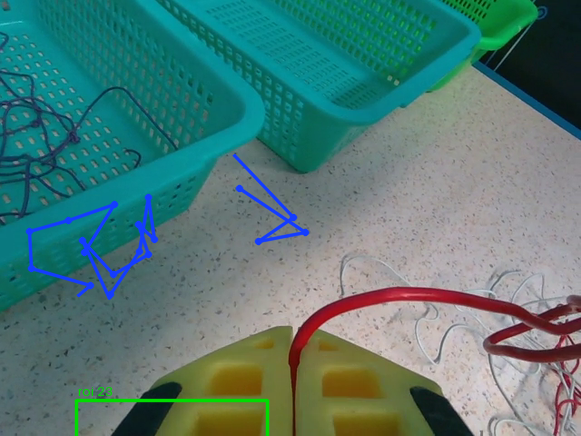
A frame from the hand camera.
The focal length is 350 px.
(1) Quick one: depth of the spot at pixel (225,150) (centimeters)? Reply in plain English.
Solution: Close to 18.8 centimetres.
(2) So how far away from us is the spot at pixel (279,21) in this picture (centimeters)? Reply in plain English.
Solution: The spot at pixel (279,21) sits about 47.8 centimetres away.
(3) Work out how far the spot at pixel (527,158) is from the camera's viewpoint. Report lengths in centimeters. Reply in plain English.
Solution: About 44.8 centimetres from the camera.
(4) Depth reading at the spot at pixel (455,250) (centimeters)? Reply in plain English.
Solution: 32.7 centimetres, roughly.
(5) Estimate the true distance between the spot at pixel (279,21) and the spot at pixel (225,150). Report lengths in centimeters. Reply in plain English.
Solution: About 37.1 centimetres apart.
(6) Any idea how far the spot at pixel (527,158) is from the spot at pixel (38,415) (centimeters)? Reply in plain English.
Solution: Estimated: 54.1 centimetres.
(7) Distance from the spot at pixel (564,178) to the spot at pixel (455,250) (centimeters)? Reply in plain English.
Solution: About 23.9 centimetres, straight-line.
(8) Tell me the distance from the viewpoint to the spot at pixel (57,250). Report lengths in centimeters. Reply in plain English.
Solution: Estimated at 18.1 centimetres.
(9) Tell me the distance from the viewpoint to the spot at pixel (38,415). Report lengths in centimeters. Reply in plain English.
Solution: Depth: 18.7 centimetres.
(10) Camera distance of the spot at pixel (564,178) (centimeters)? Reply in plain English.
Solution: The spot at pixel (564,178) sits about 44.2 centimetres away.
